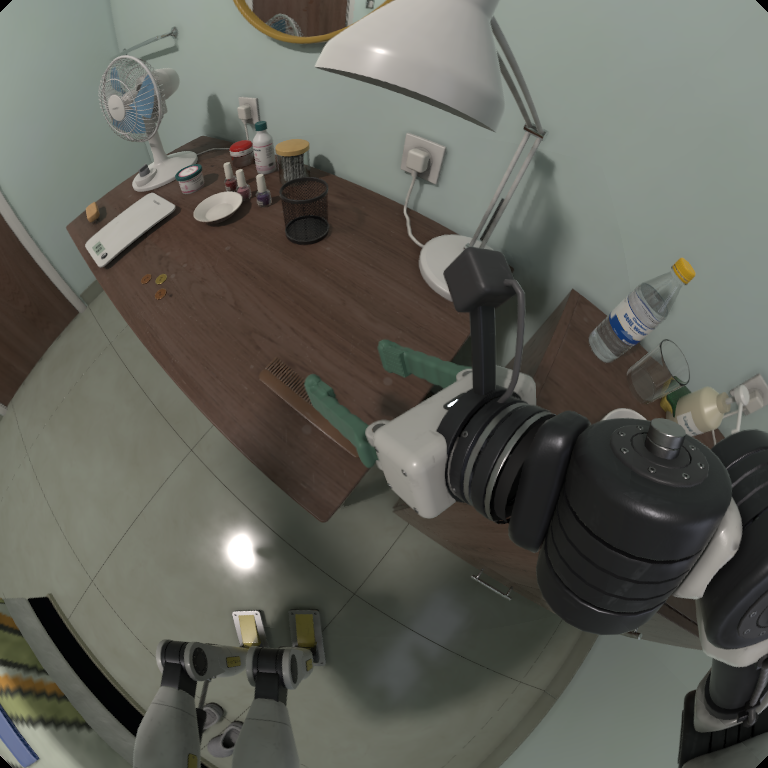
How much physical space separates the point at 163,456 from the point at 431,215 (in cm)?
123.7

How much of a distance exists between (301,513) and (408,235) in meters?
0.93

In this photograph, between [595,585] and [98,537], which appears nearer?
[595,585]

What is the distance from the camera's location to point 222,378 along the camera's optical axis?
0.41 meters

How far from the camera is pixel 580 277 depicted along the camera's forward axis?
48.9 cm

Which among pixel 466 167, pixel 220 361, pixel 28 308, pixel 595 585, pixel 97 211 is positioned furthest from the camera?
pixel 28 308

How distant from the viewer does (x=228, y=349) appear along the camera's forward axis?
1.401ft

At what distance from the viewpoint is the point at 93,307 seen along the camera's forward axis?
1.28m

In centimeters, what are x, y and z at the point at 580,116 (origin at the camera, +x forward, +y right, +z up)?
(28.0, 27.6, 37.6)

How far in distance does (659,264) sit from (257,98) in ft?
3.12

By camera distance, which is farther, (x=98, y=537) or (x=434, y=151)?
(x=98, y=537)

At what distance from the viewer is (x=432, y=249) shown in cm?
52.6

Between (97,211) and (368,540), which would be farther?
(368,540)

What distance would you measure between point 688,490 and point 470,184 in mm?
583

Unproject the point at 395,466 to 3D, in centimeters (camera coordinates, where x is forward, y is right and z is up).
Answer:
(15.9, 0.6, -4.2)

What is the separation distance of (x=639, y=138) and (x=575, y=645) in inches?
63.59

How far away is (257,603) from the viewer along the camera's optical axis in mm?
875

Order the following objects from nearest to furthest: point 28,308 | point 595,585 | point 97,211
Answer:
point 595,585, point 97,211, point 28,308

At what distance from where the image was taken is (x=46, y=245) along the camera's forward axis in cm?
84.4

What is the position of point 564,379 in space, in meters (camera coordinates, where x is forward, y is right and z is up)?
(0.419, 0.263, 0.007)

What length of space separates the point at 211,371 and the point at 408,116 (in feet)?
1.80

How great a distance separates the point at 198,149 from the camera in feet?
2.28

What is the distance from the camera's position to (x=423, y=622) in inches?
35.68
